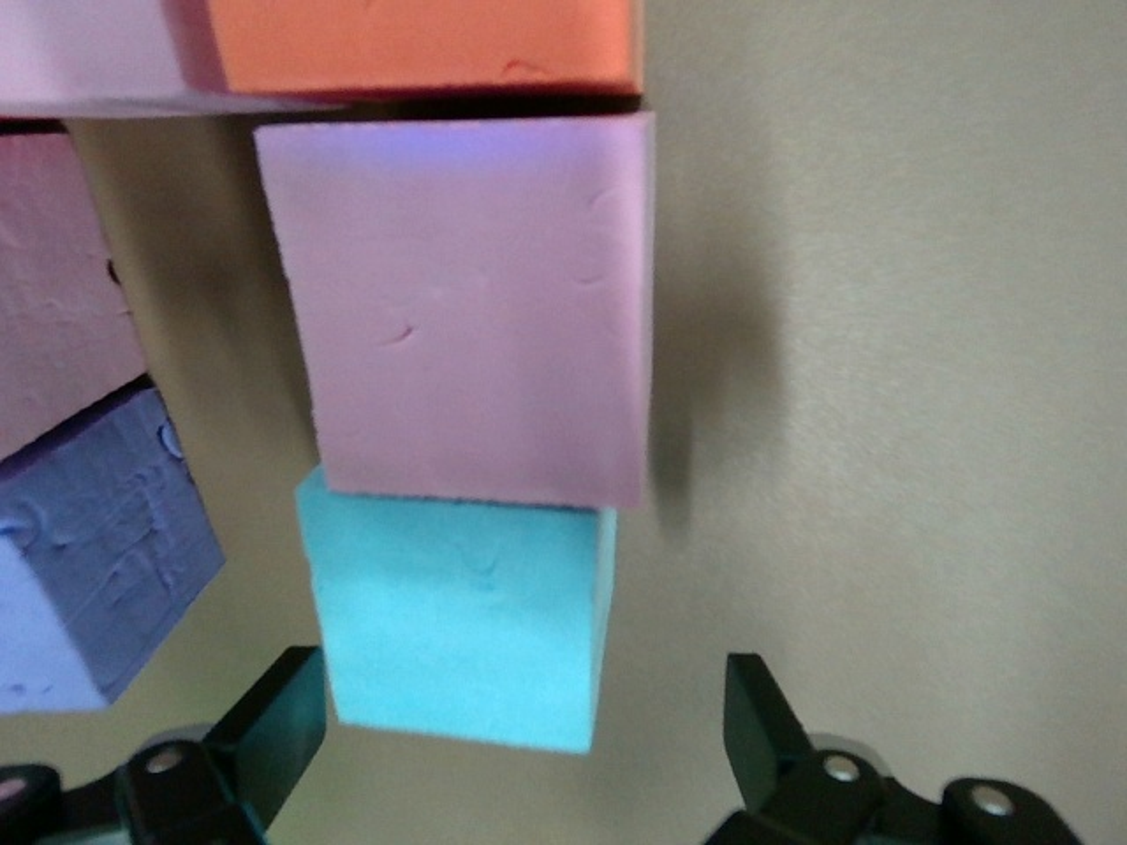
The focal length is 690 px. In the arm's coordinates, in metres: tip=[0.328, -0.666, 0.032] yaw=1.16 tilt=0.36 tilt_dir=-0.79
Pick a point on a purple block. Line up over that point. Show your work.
Purple block: pixel (88, 573)
Spot straight below the gripper: (526, 688)
Gap right in the picture ≈ -0.105 m
Gap up in the picture ≈ 0.028 m
Picture right, in the arm's axes = (cos(yaw), sin(yaw)) = (cos(1.16), sin(1.16)) = (0.399, 0.917)
Picture up, in the arm's axes = (-sin(yaw), cos(yaw)) = (-0.917, 0.399)
Move = gap right × picture right + gap up × picture up = -0.105 × (0.399, 0.917) + 0.028 × (-0.917, 0.399) = (-0.068, -0.085) m
Goal = tip + move = (0.328, -0.666) + (-0.068, -0.085) = (0.260, -0.751) m
Distance to move = √((-0.068)² + (-0.085)²) = 0.109 m
Lined up before the move (within 0.02 m)? 0.109 ≥ 0.02, so no
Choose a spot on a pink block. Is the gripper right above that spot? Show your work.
Pink block: pixel (462, 310)
Spot straight below the gripper: (526, 688)
Gap right in the picture ≈ -0.002 m
Gap up in the picture ≈ 0.097 m
Picture right, in the arm's axes = (cos(yaw), sin(yaw)) = (cos(1.16), sin(1.16)) = (0.399, 0.917)
Picture up, in the arm's axes = (-sin(yaw), cos(yaw)) = (-0.917, 0.399)
Move = gap right × picture right + gap up × picture up = -0.002 × (0.399, 0.917) + 0.097 × (-0.917, 0.399) = (-0.090, 0.037) m
Goal = tip + move = (0.328, -0.666) + (-0.090, 0.037) = (0.238, -0.629) m
Distance to move = √((-0.090)² + 0.037²) = 0.097 m
Lined up (within 0.02 m)? 0.097 ≥ 0.02, so no
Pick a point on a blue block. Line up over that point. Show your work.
Blue block: pixel (462, 617)
Spot straight below the gripper: (526, 688)
Gap right in the picture ≈ -0.008 m
Gap up in the picture ≈ 0.034 m
Picture right, in the arm's axes = (cos(yaw), sin(yaw)) = (cos(1.16), sin(1.16)) = (0.399, 0.917)
Picture up, in the arm's axes = (-sin(yaw), cos(yaw)) = (-0.917, 0.399)
Move = gap right × picture right + gap up × picture up = -0.008 × (0.399, 0.917) + 0.034 × (-0.917, 0.399) = (-0.034, 0.006) m
Goal = tip + move = (0.328, -0.666) + (-0.034, 0.006) = (0.294, -0.660) m
Distance to move = √((-0.034)² + 0.006²) = 0.035 m
Lined up before the move (within 0.02 m)? 0.035 ≥ 0.02, so no
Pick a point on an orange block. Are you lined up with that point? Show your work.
Orange block: pixel (425, 44)
Spot straight below the gripper: (526, 688)
Gap right in the picture ≈ -0.005 m
Gap up in the picture ≈ 0.134 m
Picture right, in the arm's axes = (cos(yaw), sin(yaw)) = (cos(1.16), sin(1.16)) = (0.399, 0.917)
Picture up, in the arm's axes = (-sin(yaw), cos(yaw)) = (-0.917, 0.399)
Move = gap right × picture right + gap up × picture up = -0.005 × (0.399, 0.917) + 0.134 × (-0.917, 0.399) = (-0.125, 0.049) m
Goal = tip + move = (0.328, -0.666) + (-0.125, 0.049) = (0.203, -0.617) m
Distance to move = √((-0.125)² + 0.049²) = 0.134 m
Lined up (within 0.02 m)? 0.134 ≥ 0.02, so no
